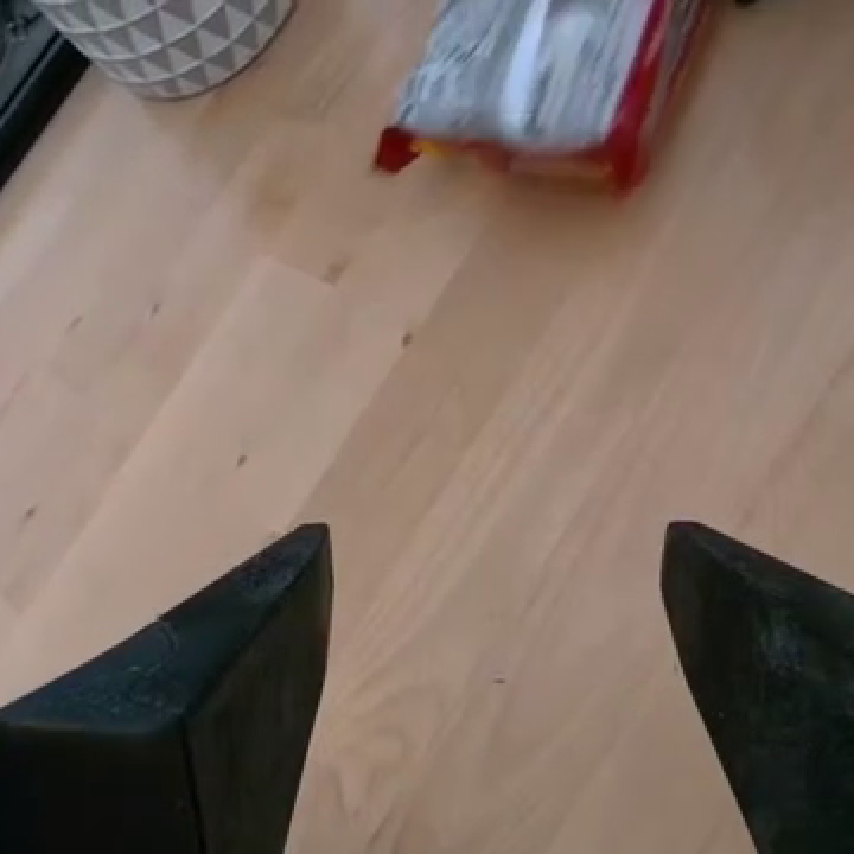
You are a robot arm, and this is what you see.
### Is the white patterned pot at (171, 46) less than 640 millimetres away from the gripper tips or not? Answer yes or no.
yes

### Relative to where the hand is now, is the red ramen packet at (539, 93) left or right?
right

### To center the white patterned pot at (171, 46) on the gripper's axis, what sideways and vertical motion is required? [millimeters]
left 138 millimetres, up 106 millimetres

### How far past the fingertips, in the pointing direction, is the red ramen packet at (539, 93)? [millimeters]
approx. 194 millimetres

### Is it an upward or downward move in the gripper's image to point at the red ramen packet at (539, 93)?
up

